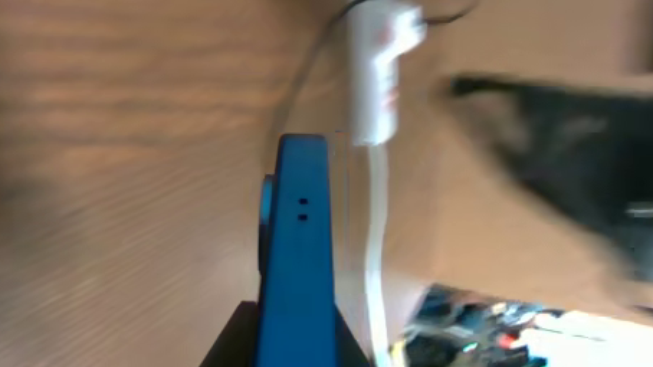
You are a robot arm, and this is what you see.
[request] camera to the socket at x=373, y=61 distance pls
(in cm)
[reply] 51 cm.
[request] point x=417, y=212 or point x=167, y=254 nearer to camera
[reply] Point x=167, y=254.
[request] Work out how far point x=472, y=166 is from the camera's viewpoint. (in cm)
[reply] 95 cm.
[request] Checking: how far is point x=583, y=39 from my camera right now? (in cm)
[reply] 79 cm.
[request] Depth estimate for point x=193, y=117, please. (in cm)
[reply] 29 cm.
